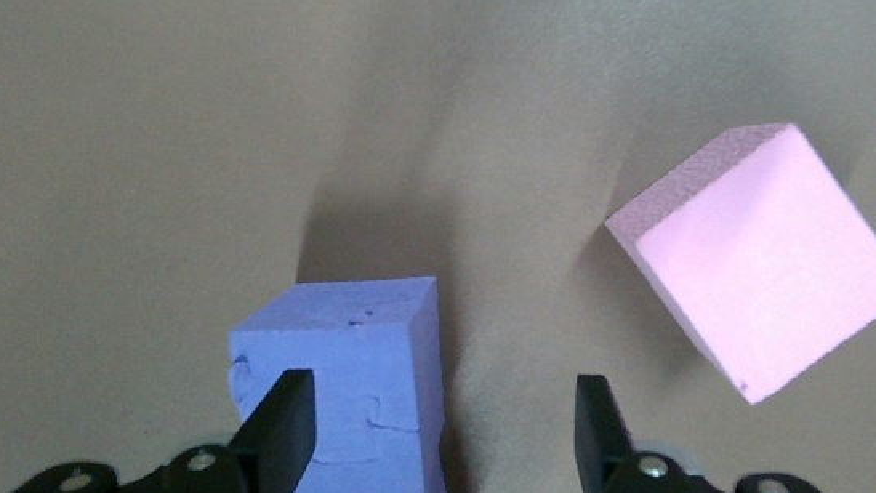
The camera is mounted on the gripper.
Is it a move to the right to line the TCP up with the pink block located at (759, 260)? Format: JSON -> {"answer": true}
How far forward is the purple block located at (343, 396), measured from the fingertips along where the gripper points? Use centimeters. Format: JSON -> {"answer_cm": 3.2}
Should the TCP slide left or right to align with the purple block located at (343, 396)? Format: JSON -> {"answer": "left"}
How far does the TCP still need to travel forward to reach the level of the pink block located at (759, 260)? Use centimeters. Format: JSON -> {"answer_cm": 2.5}
